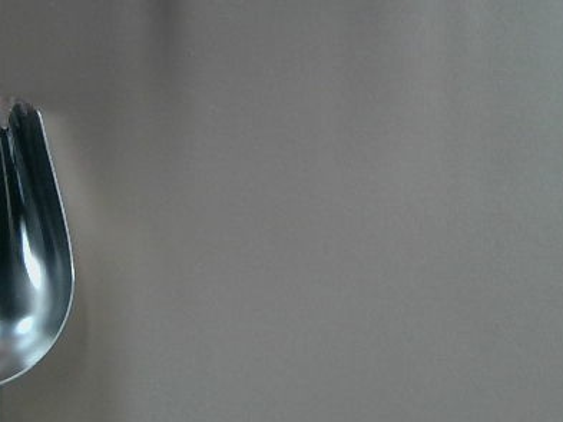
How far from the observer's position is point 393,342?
0.372 meters

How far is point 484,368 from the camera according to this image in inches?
14.90

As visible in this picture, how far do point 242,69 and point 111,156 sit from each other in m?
0.086

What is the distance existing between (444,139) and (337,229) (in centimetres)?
7.7

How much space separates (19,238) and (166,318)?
8.9 cm

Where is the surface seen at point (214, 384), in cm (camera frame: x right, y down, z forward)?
(-3.7, 9.4, 36.2)

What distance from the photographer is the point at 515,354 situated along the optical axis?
380 mm

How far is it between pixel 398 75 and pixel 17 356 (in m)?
0.245

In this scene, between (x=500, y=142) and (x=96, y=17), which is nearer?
(x=96, y=17)

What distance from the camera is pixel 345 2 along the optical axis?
1.181 feet

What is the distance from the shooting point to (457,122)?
1.214 ft

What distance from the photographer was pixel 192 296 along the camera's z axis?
1.177ft

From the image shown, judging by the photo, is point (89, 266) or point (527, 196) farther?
point (527, 196)

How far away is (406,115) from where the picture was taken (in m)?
0.367

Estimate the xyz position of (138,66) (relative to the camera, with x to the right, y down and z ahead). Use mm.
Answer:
(-77, -78, 349)

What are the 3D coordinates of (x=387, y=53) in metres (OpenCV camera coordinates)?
(0.057, -0.086, 0.364)

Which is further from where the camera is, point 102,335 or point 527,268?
point 527,268

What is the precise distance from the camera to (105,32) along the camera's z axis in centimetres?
34.6

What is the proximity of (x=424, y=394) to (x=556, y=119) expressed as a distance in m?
0.167

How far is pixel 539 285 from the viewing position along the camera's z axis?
0.380 meters

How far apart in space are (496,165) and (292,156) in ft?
0.365
